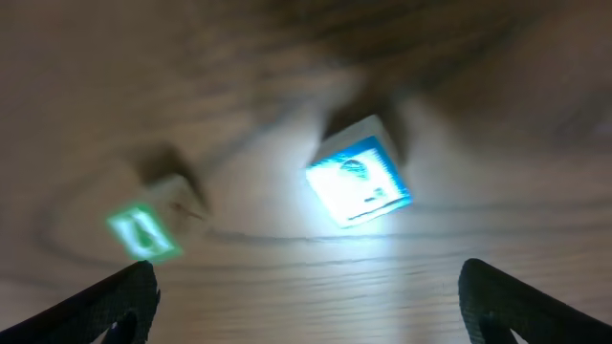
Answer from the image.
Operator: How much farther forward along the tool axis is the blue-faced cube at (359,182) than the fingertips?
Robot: 2.8 cm
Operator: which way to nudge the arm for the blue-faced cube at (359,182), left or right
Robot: right
